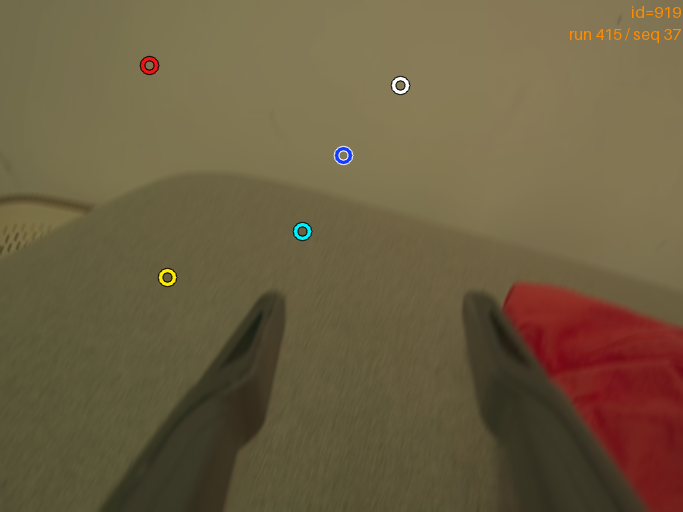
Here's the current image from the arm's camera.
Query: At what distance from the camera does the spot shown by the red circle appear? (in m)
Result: Around 0.648 m
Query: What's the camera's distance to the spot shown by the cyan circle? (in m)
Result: Around 0.379 m
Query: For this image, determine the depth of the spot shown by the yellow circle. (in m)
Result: Around 0.295 m
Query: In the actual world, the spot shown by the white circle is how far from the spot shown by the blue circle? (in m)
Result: Around 0.118 m
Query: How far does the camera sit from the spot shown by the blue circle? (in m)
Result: Around 0.637 m
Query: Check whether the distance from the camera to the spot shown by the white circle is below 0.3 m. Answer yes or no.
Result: No
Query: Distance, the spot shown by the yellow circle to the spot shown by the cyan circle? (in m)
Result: Around 0.122 m
